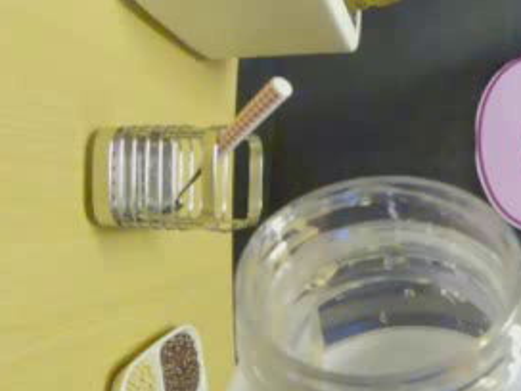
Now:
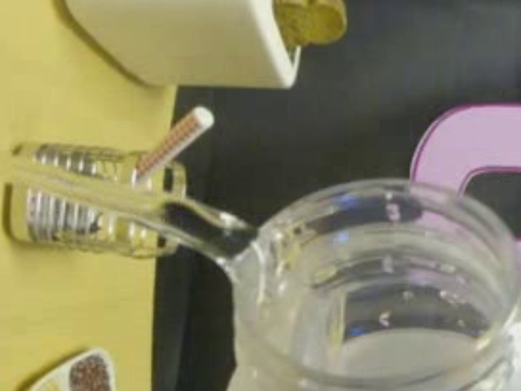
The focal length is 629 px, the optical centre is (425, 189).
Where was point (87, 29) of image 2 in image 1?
[148, 11]
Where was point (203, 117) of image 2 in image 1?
[281, 87]
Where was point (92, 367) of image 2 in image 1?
[182, 344]
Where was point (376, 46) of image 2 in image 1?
[432, 4]
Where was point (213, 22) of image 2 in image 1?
out of view
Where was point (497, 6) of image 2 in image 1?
out of view
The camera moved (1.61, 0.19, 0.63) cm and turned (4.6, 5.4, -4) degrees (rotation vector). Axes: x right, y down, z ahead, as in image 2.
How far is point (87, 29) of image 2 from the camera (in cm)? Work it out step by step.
Same point in image 1: (148, 11)
Lens distortion: too large to triangulate
Depth ≈ 44.8 cm
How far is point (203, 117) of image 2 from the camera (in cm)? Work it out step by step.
Same point in image 1: (281, 87)
Lens distortion: too large to triangulate
Depth ≈ 35.6 cm
